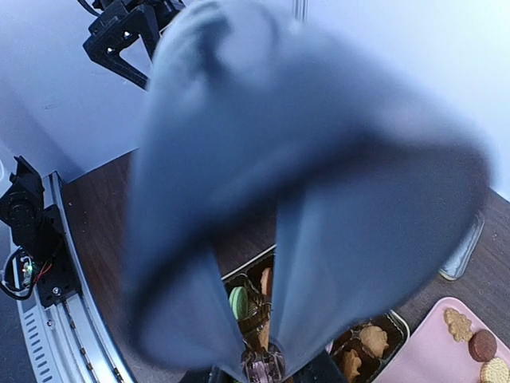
fingertip-to-pink tray at pixel 431,358 distance ... 29.3 centimeters
